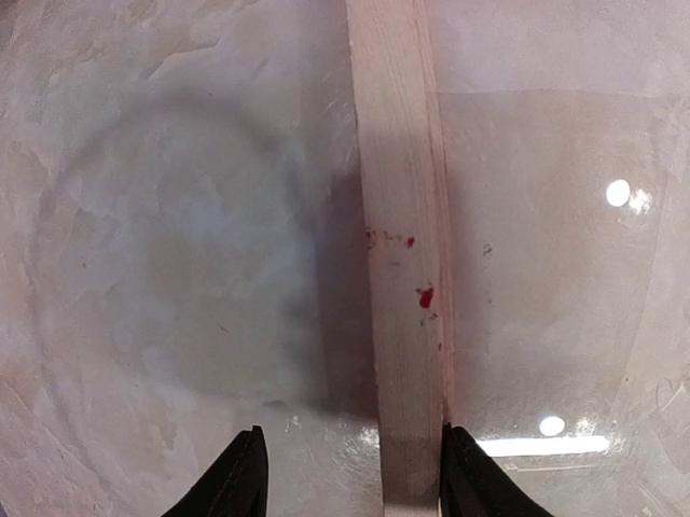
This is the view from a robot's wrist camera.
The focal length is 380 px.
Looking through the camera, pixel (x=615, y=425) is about 97 mm away.
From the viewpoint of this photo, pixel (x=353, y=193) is 98 mm away.
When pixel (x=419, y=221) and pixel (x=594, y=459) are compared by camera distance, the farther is pixel (x=594, y=459).
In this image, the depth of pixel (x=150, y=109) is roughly 102 mm.
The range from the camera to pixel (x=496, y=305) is 97 mm.
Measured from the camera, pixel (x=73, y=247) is 113 mm away.
